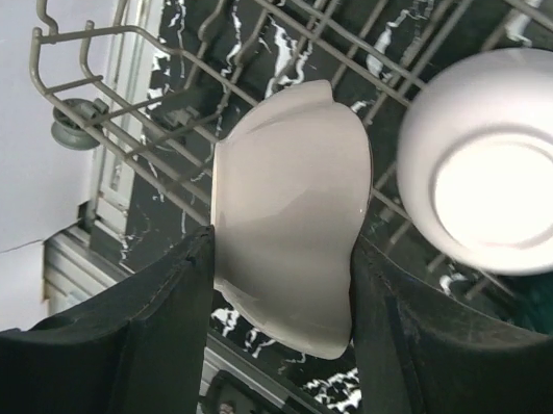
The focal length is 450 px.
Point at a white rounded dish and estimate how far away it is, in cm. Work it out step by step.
Position in the image: (293, 157)
Edges: (282, 342), (297, 85)
Apparent size = √((297 − 282)² + (342 − 85)²) = 257 px
Real size ≈ 6.8 cm
Depth = focal length × real size / apparent size = 450 × 6.8 / 257 = 11.9 cm
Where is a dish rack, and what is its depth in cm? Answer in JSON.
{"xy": [367, 7], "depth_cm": 24.5}
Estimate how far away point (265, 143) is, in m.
0.112
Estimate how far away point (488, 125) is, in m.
0.184
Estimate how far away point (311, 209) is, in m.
0.107
